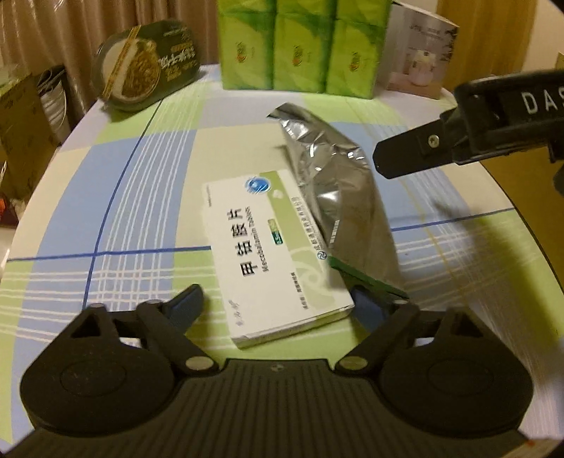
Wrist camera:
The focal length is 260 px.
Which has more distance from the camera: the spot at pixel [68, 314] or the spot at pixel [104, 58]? The spot at pixel [104, 58].
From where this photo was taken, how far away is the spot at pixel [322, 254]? 6.2 inches.
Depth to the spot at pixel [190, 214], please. 8.1 inches.
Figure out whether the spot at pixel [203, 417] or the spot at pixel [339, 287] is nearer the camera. The spot at pixel [203, 417].
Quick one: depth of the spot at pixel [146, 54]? 11.4 inches.
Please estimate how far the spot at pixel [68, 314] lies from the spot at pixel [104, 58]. 12.2 inches.
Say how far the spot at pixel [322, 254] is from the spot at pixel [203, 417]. 4.9 inches.
